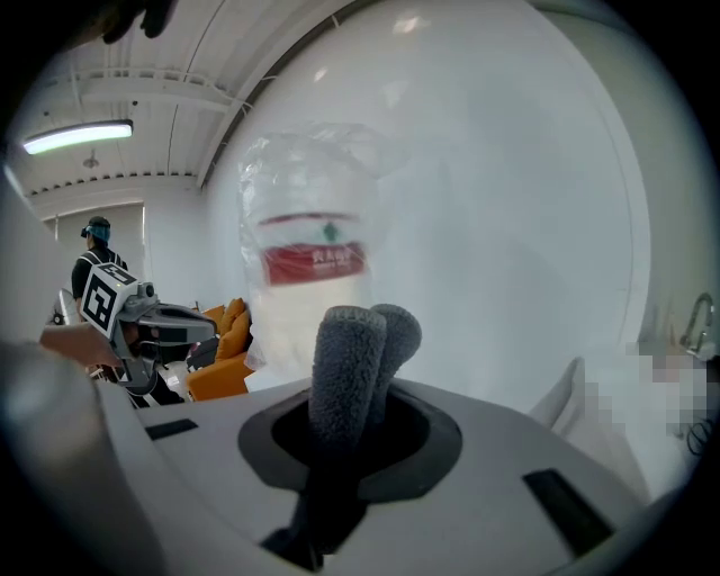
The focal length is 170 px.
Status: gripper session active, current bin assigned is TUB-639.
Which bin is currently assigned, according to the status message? The currently assigned bin is TUB-639.
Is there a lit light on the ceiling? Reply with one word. Yes
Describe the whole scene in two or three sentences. A fisheye view shows a gripper with two fuzzy grey tips in front of a clear plastic package with a red band, set against a white wall. To the left, another handheld device with a black-and-white marker is visible, with a person in dark clothing and orange seating behind it. A long light shines on the white ceiling, and a tap can be seen on the far right.
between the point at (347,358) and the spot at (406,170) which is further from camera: spot at (406,170)
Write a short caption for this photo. Fuzzy-tipped gripper facing a plastic-wrapped package
